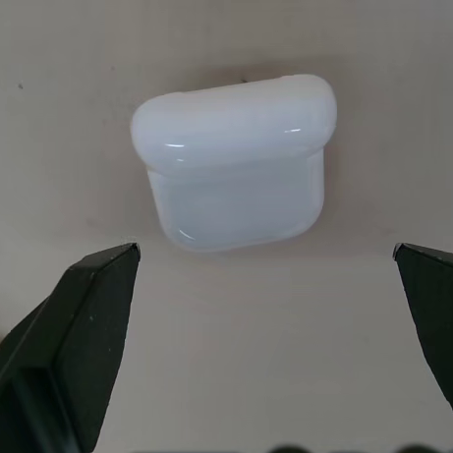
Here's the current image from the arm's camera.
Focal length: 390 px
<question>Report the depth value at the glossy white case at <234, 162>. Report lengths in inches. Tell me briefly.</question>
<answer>That's 3.7 in.</answer>
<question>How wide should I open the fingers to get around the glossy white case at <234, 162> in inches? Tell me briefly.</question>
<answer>The glossy white case at <234, 162>: about 1.9 in.</answer>
